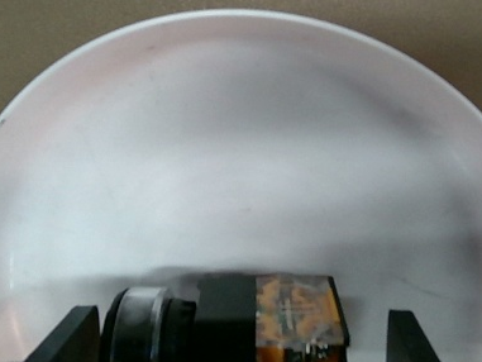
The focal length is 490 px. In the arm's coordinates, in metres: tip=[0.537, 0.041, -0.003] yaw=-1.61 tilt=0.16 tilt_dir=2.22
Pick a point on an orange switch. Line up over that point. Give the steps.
Orange switch: pixel (233, 357)
Going straight down, the gripper lands at: (247, 322)
Error right in the picture: about 0.003 m
Error up in the picture: about 0.011 m (measured in the arm's xy plane; from this camera angle, the point appears below the landing spot)
Picture right, in the arm's axes = (cos(yaw), sin(yaw)) = (cos(-1.61), sin(-1.61)) = (-0.039, -0.999)
Picture up, in the arm's axes = (-sin(yaw), cos(yaw)) = (0.999, -0.039)
Move = error right * picture right + error up * picture up = 0.003 * (-0.039, -0.999) + 0.011 * (0.999, -0.039) = (0.011, -0.003) m
Target = tip + move = (0.537, 0.041) + (0.011, -0.003) = (0.548, 0.038) m
Length of the move = sqrt(0.011^2 + (-0.003)^2) = 0.011 m
Already lined up (within 0.02 m)? 0.011 < 0.02, so yes
